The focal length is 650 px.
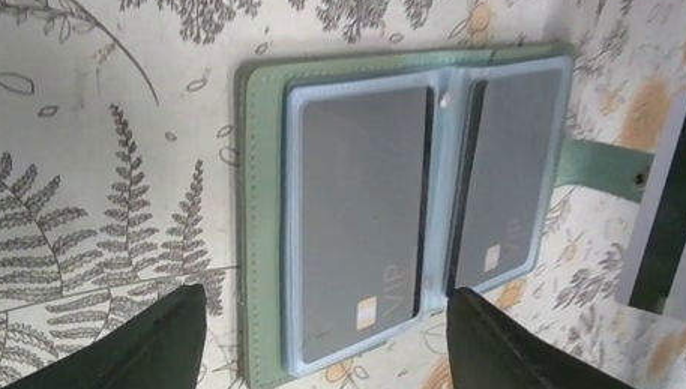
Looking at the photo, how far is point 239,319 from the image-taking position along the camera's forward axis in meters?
0.199

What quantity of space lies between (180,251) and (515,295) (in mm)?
181

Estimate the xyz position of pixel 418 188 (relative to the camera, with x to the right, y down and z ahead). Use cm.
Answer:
(2.5, -0.2, 21.9)

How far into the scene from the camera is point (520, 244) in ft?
0.899

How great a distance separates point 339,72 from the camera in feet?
0.627

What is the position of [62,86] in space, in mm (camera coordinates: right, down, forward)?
(-63, -24, 145)

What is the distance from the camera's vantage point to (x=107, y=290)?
0.548ft

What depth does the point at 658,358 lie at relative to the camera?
0.467 meters

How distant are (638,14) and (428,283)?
16.6cm

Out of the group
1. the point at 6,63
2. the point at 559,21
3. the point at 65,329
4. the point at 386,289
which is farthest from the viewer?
the point at 559,21

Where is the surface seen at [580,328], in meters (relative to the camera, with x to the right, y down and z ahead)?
(0.134, 0.076, 0.363)

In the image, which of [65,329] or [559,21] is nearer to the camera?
[65,329]

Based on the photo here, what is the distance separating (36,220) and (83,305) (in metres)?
0.027

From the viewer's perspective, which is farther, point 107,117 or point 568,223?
point 568,223

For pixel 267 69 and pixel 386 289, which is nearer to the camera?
pixel 267 69

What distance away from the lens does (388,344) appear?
25.2cm

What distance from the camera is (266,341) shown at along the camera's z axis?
200 millimetres

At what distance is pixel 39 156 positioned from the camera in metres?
0.146

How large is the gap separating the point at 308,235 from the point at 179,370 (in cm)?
7.6

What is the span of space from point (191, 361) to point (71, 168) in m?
0.055

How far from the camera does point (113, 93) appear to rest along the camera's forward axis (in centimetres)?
15.3

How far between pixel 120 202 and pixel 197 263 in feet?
0.101

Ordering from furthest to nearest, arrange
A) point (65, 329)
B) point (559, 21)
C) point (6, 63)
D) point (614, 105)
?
point (614, 105), point (559, 21), point (65, 329), point (6, 63)
